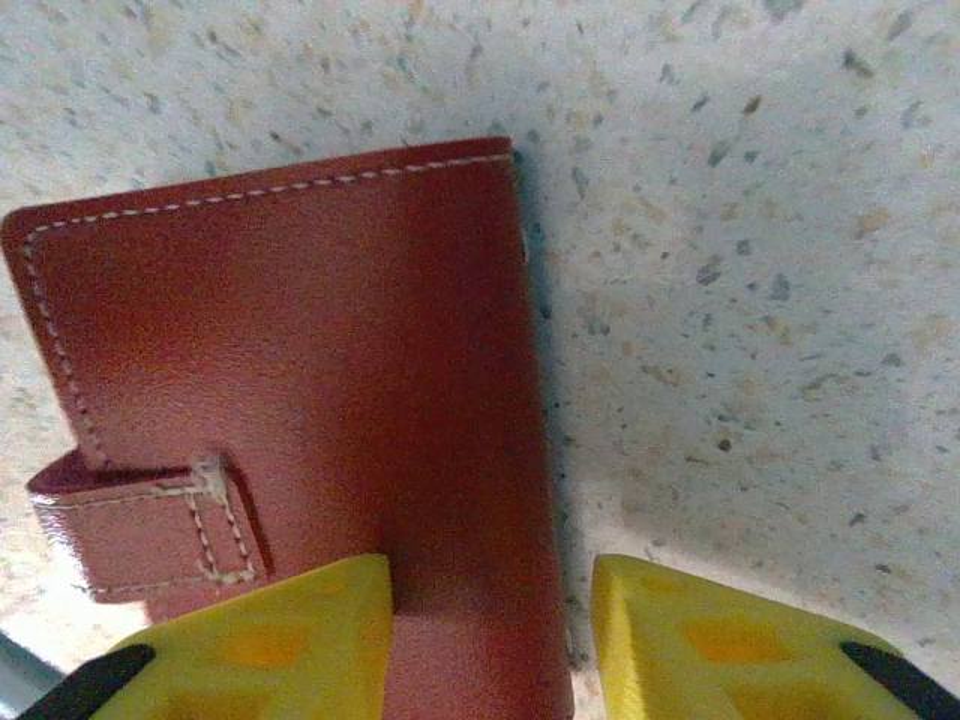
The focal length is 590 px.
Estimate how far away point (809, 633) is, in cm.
6.5
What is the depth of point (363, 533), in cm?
9.2
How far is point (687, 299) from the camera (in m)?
0.088
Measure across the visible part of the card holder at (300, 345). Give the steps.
Real size ≈ 8.1 cm
Edges: (27, 484), (543, 426)
Size in the image = √((543 − 27)² + (484 − 426)²) = 519 px
